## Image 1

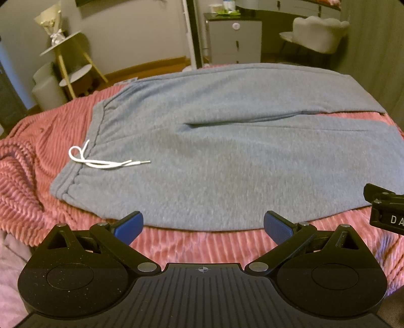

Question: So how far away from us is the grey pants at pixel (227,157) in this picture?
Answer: 13.4in

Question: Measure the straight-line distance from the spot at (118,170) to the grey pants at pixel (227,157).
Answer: 8.4in

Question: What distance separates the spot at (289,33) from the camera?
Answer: 44.0in

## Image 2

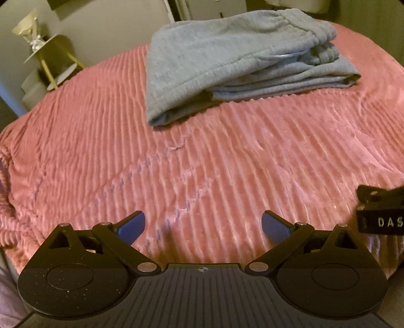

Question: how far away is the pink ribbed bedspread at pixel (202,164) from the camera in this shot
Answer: 8.3in

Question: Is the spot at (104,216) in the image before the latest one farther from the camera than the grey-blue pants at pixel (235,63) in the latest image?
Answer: yes

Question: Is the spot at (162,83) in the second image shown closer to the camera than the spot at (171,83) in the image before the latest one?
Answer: yes

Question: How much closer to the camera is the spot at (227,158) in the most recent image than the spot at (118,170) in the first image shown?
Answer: 5.7in

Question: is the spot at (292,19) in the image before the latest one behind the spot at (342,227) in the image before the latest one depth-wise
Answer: yes

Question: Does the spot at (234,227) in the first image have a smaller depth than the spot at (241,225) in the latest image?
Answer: no

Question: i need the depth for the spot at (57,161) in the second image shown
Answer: 11.0in

